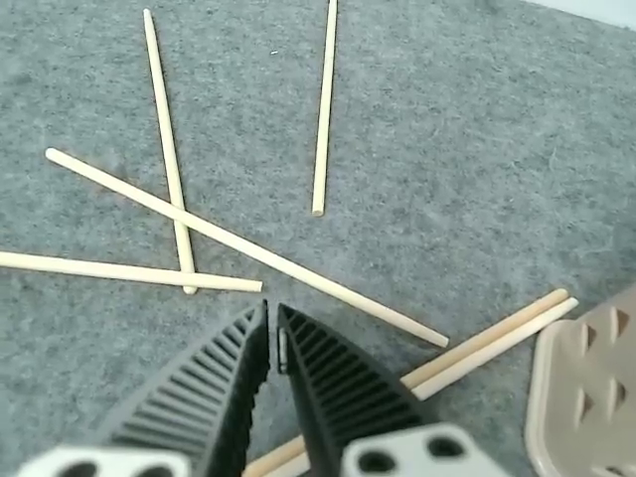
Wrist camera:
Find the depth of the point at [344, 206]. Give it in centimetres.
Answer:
22.3
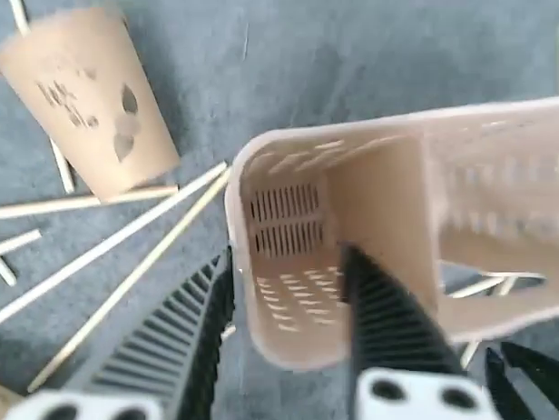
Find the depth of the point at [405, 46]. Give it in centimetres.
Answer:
27.9
